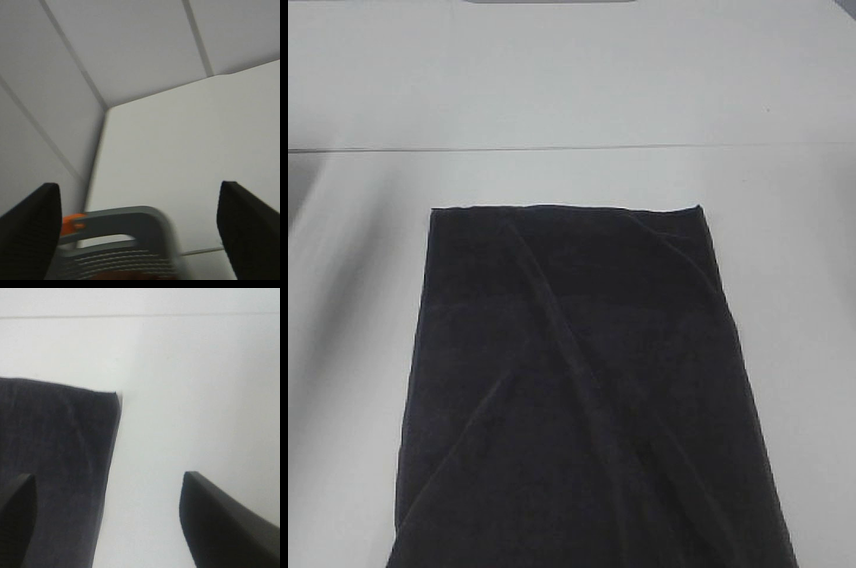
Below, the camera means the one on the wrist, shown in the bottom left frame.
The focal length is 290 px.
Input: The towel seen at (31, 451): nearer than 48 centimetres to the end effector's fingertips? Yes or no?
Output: yes
